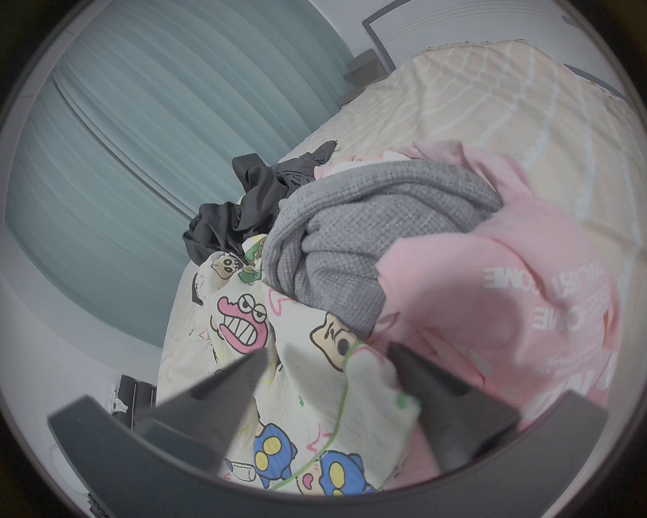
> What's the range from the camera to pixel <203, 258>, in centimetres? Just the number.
25
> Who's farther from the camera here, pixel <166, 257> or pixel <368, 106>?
pixel <166, 257>
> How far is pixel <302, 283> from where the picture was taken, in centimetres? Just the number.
11
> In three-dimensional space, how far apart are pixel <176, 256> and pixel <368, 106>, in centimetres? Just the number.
156
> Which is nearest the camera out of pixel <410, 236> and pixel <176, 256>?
pixel <410, 236>
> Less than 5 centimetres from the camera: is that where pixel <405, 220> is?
No.
